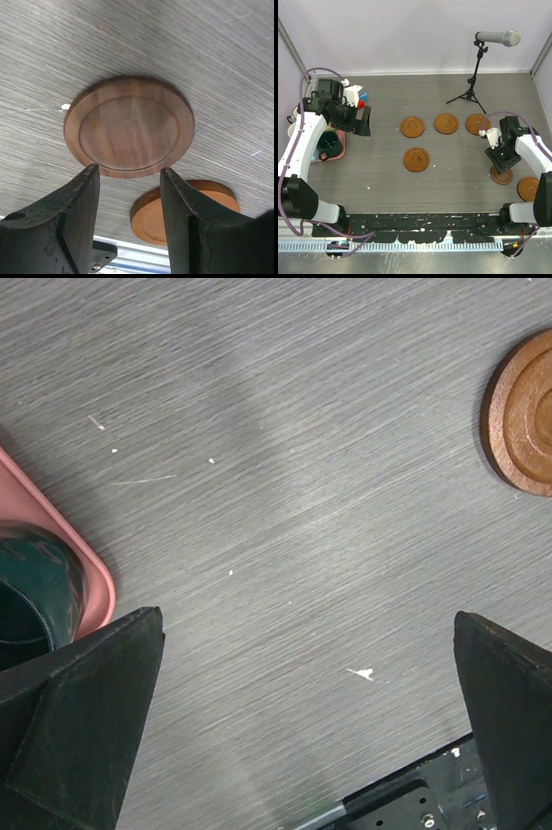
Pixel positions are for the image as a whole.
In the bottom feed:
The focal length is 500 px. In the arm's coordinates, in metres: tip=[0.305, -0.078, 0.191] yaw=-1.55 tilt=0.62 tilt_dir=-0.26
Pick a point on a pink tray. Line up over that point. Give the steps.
Pink tray: at (1, 498)
Spot straight below the gripper: (257, 510)
Offset right in the image ≈ -0.148 m
Offset up in the image ≈ 0.013 m
Image right, in the arm's axes = (cos(yaw), sin(yaw)) = (cos(-1.55), sin(-1.55)) = (0.021, -1.000)
Image up, in the arm's axes = (-sin(yaw), cos(yaw)) = (1.000, 0.021)
Move = offset right × image right + offset up × image up = -0.148 × (0.021, -1.000) + 0.013 × (1.000, 0.021) = (0.010, 0.148) m
Goal = tip + move = (0.305, -0.078) + (0.010, 0.148) = (0.315, 0.070) m
Length of the move = √(0.010² + 0.148²) = 0.148 m
Already lined up (within 0.02 m)? 0.148 ≥ 0.02, so no
